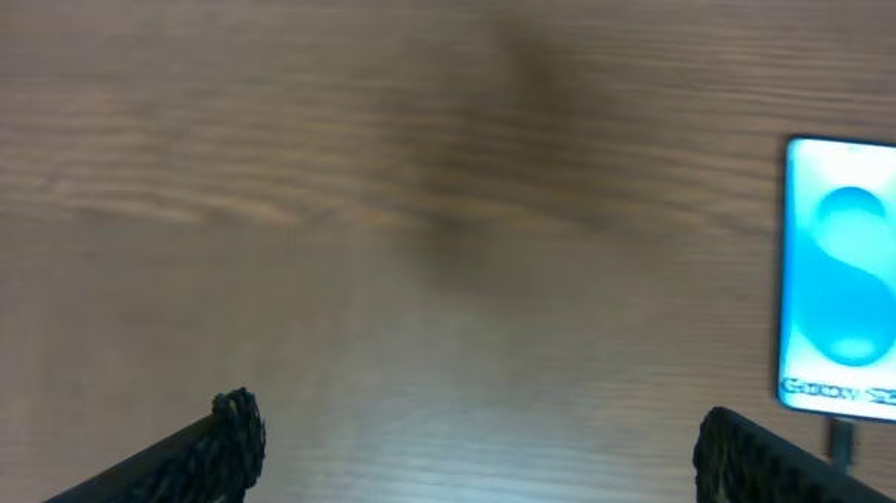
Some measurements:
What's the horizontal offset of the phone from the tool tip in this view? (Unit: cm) Right: 21.4 centimetres
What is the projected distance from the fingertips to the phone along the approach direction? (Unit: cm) 17.6 centimetres
